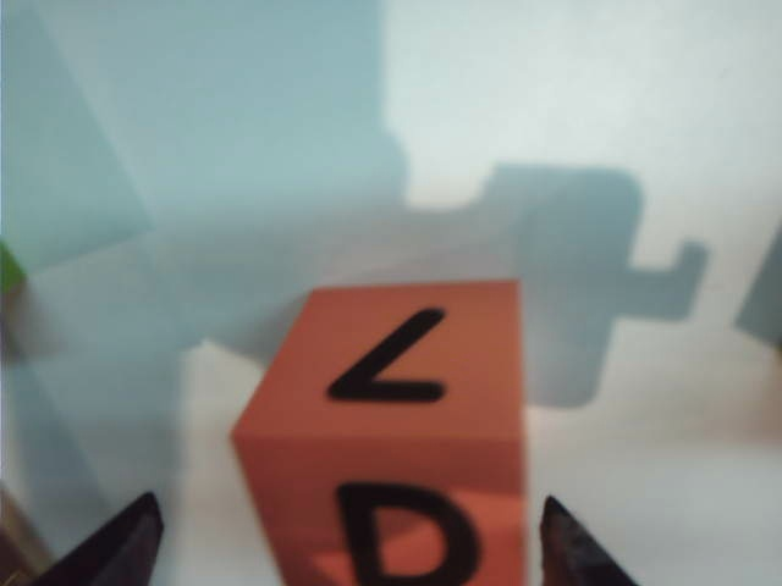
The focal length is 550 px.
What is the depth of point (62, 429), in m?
0.18
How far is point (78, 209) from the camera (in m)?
0.14
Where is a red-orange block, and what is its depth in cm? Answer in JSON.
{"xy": [379, 436], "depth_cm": 9.1}
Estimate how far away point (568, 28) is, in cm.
10.2
